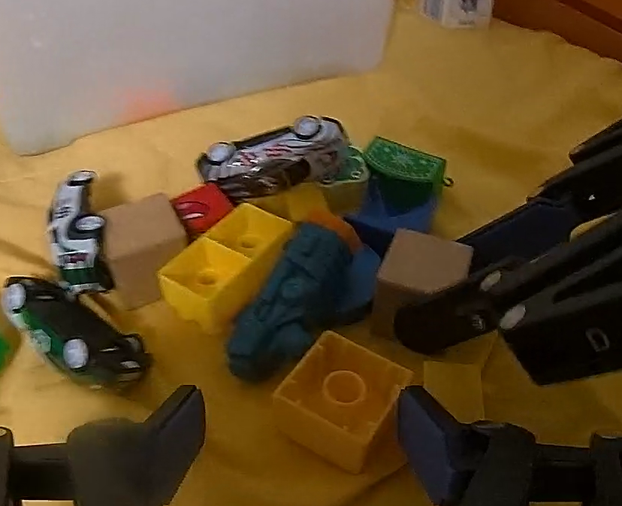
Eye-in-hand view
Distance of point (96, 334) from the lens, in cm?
Close to 17.2 cm.
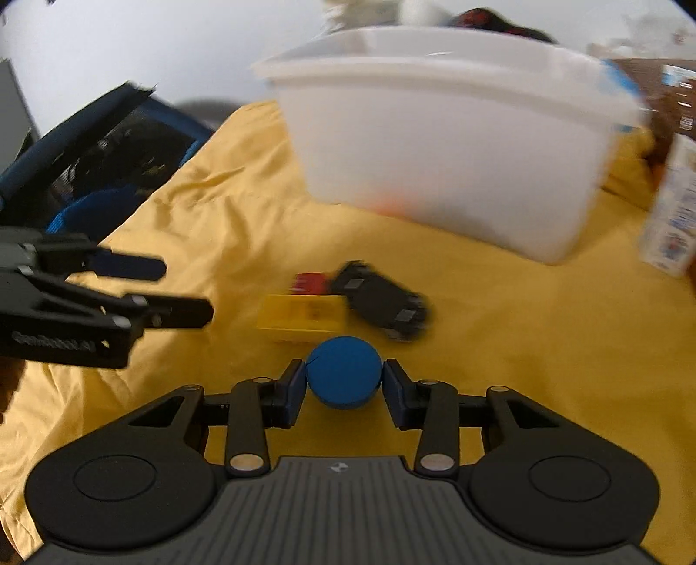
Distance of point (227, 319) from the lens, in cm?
Close to 21.2 cm.
